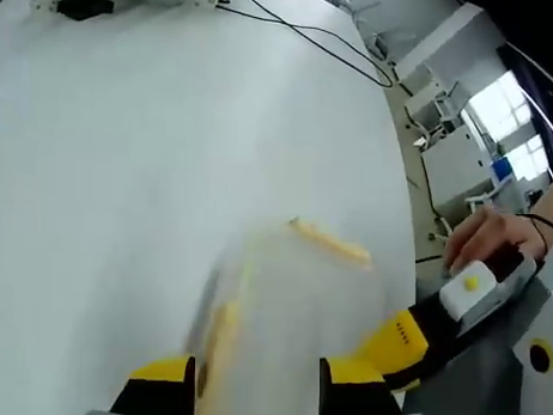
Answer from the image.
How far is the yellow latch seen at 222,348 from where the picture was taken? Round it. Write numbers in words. sixteen centimetres
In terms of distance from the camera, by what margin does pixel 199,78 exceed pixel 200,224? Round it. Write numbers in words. eight centimetres
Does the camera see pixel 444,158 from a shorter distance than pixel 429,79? yes
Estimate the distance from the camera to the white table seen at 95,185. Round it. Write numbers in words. seventeen centimetres
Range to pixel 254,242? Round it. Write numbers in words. twenty-one centimetres
